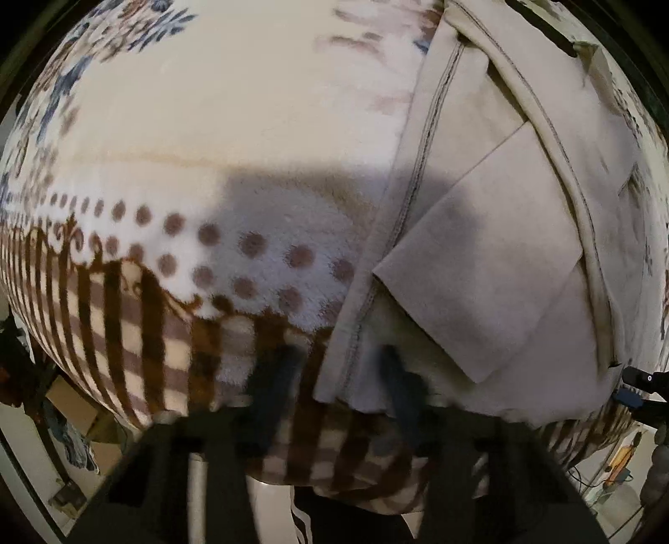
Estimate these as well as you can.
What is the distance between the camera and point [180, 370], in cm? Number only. 10.3
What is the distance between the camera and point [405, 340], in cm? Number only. 11.1
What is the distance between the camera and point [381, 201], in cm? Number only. 10.4
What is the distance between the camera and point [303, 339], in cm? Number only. 10.6
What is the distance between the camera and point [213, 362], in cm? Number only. 10.4
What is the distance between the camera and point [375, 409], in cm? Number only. 10.7
